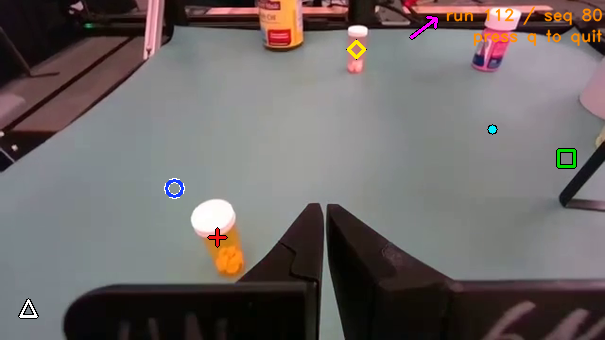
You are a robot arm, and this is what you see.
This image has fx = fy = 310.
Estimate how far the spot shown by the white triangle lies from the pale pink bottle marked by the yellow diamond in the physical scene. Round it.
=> 45 cm
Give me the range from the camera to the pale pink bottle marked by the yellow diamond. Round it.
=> 45 cm
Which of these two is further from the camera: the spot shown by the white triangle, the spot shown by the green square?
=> the spot shown by the green square
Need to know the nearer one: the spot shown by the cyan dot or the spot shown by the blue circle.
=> the spot shown by the blue circle
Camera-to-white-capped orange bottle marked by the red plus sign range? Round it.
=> 19 cm
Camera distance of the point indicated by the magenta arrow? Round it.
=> 60 cm
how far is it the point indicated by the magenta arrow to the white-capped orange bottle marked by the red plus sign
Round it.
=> 62 cm
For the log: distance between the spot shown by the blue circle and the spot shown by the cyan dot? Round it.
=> 35 cm
